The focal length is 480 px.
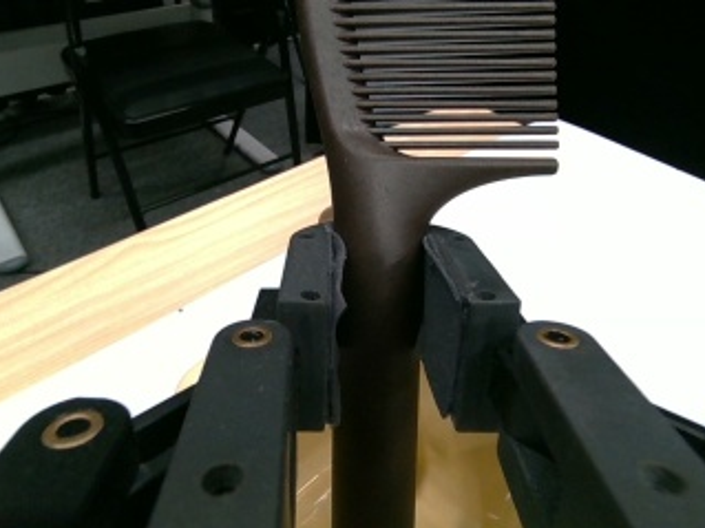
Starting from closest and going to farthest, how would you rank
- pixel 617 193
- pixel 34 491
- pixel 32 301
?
1. pixel 34 491
2. pixel 32 301
3. pixel 617 193

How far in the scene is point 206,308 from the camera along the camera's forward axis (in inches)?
10.48

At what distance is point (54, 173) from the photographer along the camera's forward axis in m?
1.44

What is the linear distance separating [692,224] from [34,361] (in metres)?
0.45

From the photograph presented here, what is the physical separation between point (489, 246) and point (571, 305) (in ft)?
0.21

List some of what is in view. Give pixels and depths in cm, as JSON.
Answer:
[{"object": "dark brown comb", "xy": [396, 166], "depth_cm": 9.7}]

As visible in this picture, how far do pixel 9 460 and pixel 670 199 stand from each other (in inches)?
17.60

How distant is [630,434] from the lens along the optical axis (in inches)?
2.18

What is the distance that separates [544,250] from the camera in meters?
0.32

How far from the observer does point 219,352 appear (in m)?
0.07

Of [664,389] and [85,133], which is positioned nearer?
[664,389]

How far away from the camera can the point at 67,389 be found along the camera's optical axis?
224 mm

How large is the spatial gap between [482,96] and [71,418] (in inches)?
3.67

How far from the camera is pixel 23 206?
131.8 centimetres

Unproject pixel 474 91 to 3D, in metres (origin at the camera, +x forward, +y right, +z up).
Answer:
(0.101, 0.025, 0.036)

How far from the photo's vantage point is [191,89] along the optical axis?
0.97m

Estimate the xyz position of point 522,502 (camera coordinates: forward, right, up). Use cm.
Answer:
(7.2, 2.5, -3.6)
